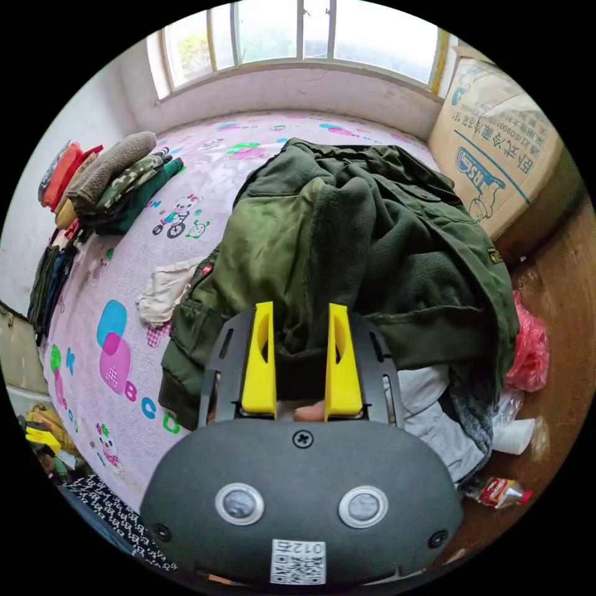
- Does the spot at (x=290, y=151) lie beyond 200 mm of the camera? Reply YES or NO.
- YES.
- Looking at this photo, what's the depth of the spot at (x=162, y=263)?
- 395 mm.
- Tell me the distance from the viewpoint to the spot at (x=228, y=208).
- 464 mm.
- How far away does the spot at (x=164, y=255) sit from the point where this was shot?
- 405 mm.
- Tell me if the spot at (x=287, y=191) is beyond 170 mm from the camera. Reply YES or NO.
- YES.
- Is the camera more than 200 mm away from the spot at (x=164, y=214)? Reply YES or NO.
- YES.
